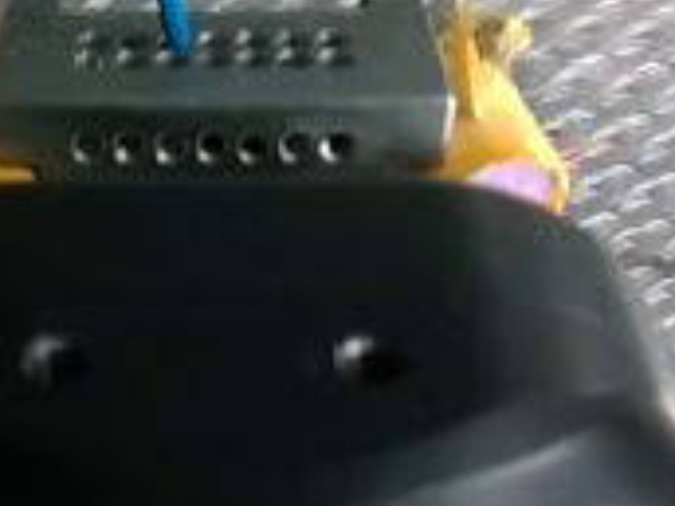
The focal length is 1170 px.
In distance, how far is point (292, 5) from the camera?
1.391 ft

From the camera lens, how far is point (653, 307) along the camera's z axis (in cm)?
49.2

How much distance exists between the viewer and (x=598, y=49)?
1.430 ft

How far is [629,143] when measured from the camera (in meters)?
0.455

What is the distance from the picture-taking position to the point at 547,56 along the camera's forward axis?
0.436m

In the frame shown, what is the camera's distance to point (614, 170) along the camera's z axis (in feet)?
1.511
